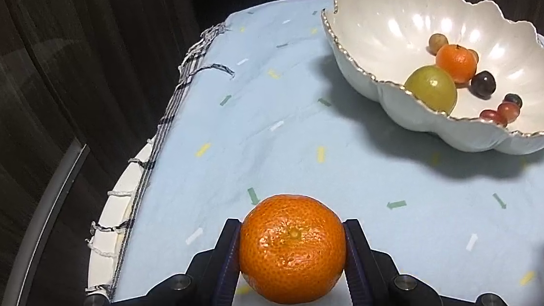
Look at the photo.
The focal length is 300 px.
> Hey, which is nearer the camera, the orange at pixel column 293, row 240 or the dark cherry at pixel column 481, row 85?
orange
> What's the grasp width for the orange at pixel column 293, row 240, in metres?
0.04
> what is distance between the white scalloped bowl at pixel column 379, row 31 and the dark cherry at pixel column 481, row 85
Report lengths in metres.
0.13
